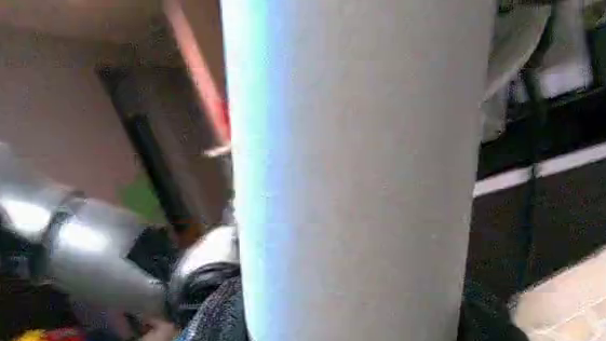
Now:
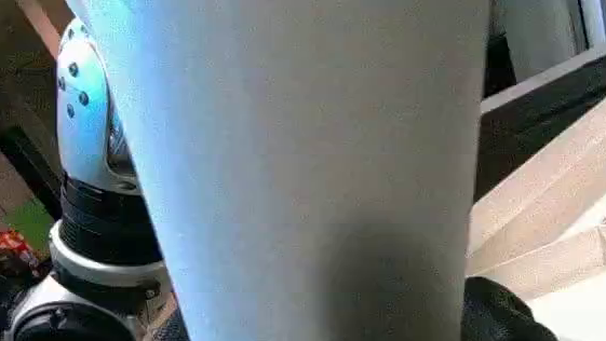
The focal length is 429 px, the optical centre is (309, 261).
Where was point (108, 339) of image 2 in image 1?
hidden
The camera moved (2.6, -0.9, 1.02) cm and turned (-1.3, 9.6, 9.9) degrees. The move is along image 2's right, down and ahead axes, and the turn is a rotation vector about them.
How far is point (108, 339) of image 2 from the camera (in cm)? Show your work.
Match in image 1: hidden, so can't triangulate
Depth by eye: about 27.0 cm
